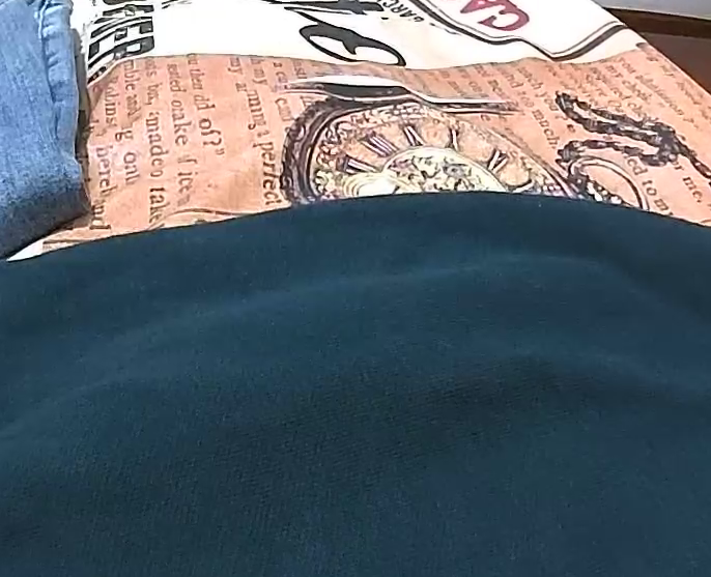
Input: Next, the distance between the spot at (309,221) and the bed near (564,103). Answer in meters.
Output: 0.221 metres.
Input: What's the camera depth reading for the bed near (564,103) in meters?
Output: 0.332 metres.
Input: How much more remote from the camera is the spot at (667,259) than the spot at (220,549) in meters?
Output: 0.069 metres.
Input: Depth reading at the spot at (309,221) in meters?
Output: 0.174 metres.
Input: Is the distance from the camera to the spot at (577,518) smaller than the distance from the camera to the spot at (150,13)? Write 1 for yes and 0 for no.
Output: 1
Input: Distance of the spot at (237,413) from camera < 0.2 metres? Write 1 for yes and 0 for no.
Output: 1
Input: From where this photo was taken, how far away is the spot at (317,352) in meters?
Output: 0.136 metres.
